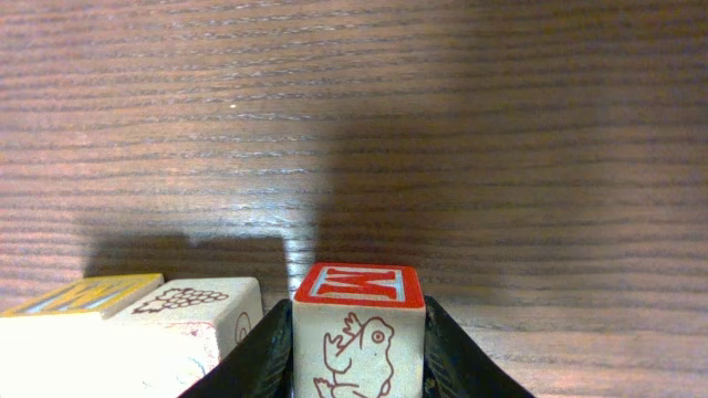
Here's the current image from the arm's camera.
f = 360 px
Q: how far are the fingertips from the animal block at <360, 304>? 1.8 cm
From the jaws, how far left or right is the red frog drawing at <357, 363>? 0.2 cm to the right
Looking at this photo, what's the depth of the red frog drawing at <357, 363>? 7.9 cm
